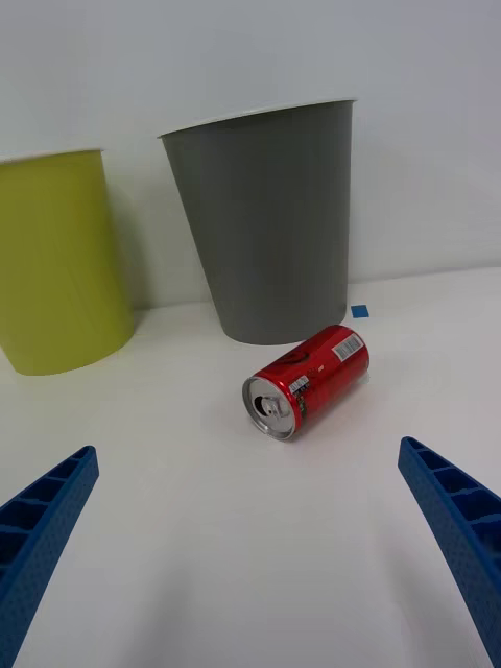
[request] Which sits closer to the camera, the gray bin located at (266, 231) or the can located at (307, 381), in this frame? Tell me briefly.
[reply] The can is closest.
[request] What's the depth of the light green bin located at (57, 262) in this frame? Tell me briefly.
[reply] 41.9 centimeters.
[request] Calculate the distance from the can located at (307, 381) to the light green bin located at (57, 262). Tell me briefly.
[reply] Around 28.9 centimeters.
[request] Of the two, the surface at (57, 383) and the surface at (71, 604), which one is farther back? Tell me briefly.
[reply] The surface at (57, 383), by depth.
[request] How far from the camera would you say the surface at (189, 64) is? Tell me briefly.
[reply] I'd estimate 47.5 centimeters.
[request] Are the camera and the surface at (306, 6) separated by more than 58 centimeters? Yes or no?
[reply] no
